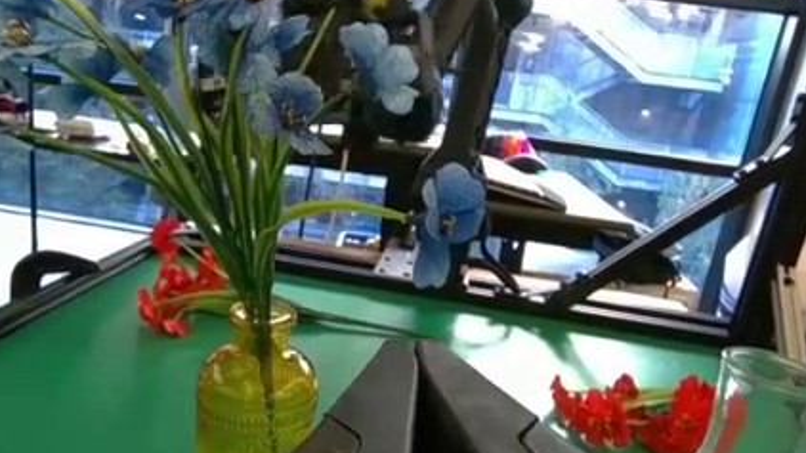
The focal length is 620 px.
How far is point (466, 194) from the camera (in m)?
0.671
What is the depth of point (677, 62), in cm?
338.5
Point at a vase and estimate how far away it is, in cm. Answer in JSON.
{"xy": [256, 404], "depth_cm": 30.9}
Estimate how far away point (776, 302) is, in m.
0.700
